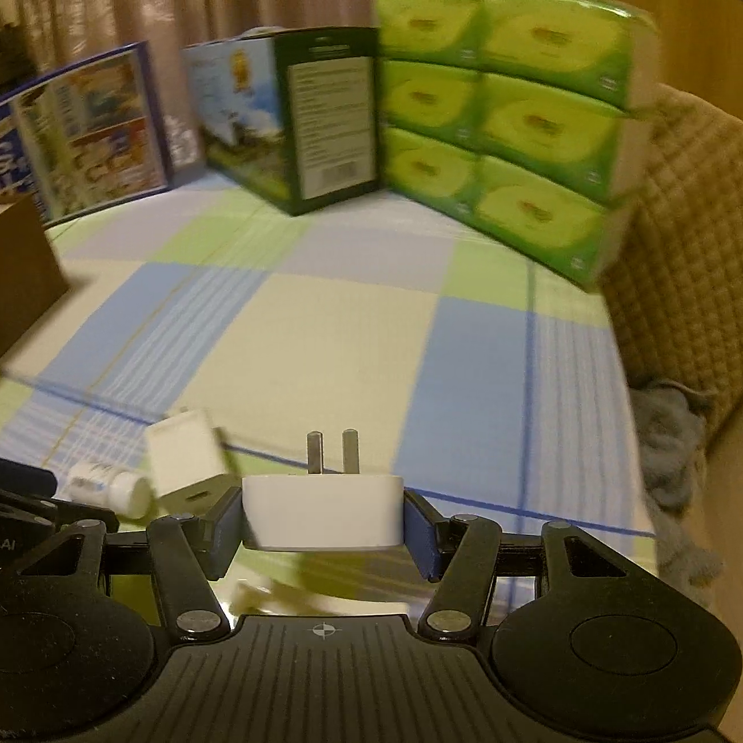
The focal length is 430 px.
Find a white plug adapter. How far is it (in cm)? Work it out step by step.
Location: (323, 510)
Edge pixels: (241, 493), (402, 489)
Size in pixels = sqrt((402 - 241)^2 + (493 - 489)^2) = 161 px
Actual size: about 4.9 cm
Depth = focal length * actual size / size in pixels = 430 * 4.9 / 161 = 13.1 cm
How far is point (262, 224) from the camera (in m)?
0.426
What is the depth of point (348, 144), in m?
0.400
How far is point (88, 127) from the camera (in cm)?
41.7
